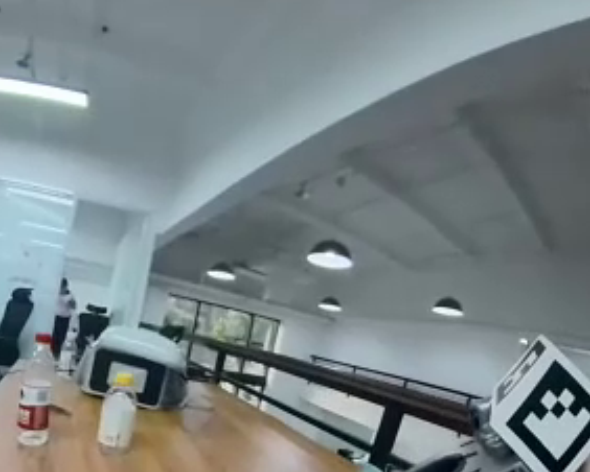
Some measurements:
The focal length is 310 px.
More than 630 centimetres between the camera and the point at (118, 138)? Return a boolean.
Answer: false
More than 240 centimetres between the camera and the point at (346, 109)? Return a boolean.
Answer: false
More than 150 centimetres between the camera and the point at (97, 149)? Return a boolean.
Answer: true
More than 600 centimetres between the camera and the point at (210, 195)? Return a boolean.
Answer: false
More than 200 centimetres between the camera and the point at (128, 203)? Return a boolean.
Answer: true
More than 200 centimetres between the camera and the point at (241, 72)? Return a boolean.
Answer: true
